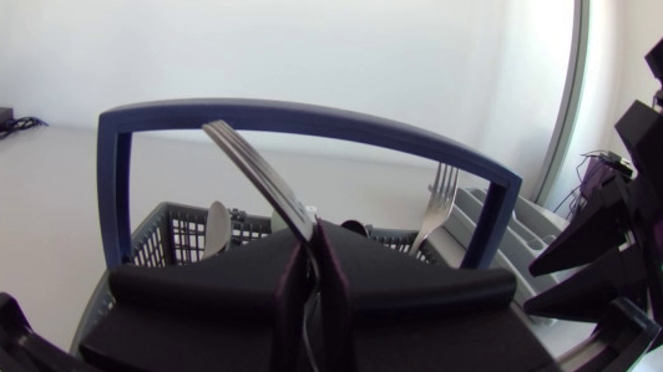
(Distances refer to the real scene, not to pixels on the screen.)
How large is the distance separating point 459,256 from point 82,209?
587 millimetres

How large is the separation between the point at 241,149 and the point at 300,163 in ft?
1.934

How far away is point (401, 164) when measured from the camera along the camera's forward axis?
2.694 ft

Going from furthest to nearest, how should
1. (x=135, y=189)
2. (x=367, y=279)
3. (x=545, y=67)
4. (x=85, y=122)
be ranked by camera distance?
(x=545, y=67) > (x=85, y=122) > (x=135, y=189) > (x=367, y=279)

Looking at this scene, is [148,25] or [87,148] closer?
[87,148]

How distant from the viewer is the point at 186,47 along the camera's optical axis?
0.537 meters

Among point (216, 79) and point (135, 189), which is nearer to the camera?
point (135, 189)

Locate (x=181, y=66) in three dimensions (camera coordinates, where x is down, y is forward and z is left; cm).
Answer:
(-27.5, 55.3, 35.3)

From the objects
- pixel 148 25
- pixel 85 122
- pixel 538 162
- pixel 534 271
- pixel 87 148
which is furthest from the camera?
pixel 538 162

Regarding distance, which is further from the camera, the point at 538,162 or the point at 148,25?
the point at 538,162

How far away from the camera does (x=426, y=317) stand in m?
0.043

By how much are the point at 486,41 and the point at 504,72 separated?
0.137 m

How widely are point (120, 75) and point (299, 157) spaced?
1.686 ft

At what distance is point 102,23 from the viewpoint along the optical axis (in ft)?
1.426

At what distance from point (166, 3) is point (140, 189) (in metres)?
0.446

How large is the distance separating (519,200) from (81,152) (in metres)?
1.013

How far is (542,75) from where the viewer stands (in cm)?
83.5

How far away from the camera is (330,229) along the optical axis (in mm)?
89

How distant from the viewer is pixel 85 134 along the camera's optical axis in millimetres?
501

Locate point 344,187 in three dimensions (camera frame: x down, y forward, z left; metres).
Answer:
(0.003, 0.594, -0.028)

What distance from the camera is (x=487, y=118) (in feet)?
2.771

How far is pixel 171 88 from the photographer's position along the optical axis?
57.0 cm

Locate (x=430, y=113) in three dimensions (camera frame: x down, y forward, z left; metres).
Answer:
(-0.206, 0.779, -0.295)
